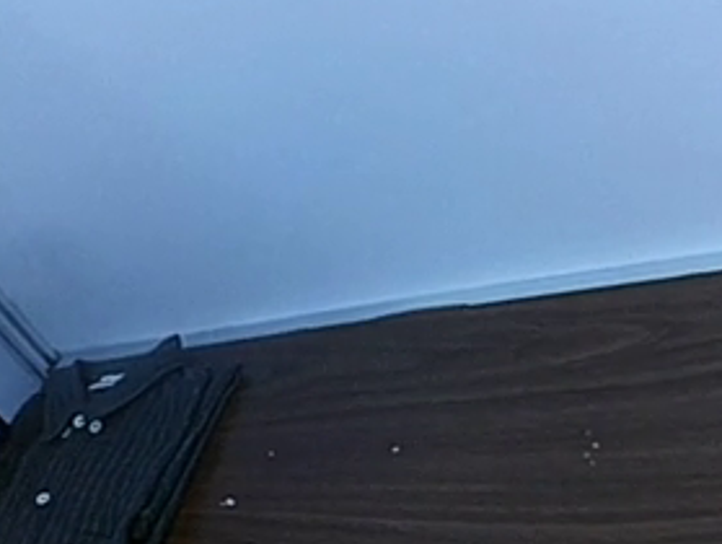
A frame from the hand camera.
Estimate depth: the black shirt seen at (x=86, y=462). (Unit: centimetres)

70.3 cm

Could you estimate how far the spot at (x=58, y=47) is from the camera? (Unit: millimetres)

677 mm

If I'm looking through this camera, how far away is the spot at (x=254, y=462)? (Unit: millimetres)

654 mm

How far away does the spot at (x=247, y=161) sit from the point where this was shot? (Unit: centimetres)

69.1 cm

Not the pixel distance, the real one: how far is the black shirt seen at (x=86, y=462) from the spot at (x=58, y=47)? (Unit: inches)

13.2 in

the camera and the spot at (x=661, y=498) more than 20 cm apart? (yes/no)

yes

